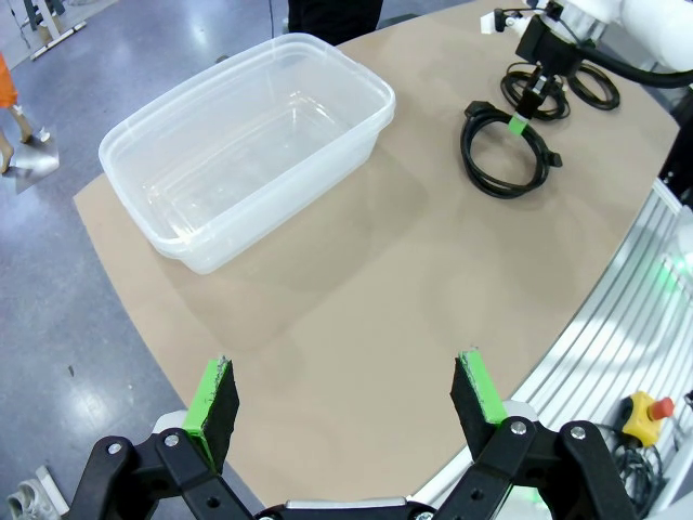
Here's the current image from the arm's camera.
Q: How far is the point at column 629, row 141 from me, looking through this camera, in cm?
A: 63.9 cm
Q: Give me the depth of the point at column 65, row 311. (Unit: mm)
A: 1277 mm
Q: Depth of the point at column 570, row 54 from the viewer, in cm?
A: 35.9 cm
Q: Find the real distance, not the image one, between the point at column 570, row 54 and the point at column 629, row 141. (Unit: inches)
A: 17.1 in
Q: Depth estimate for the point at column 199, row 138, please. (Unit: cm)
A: 49.9 cm
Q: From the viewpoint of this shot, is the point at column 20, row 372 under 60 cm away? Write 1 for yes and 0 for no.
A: 0
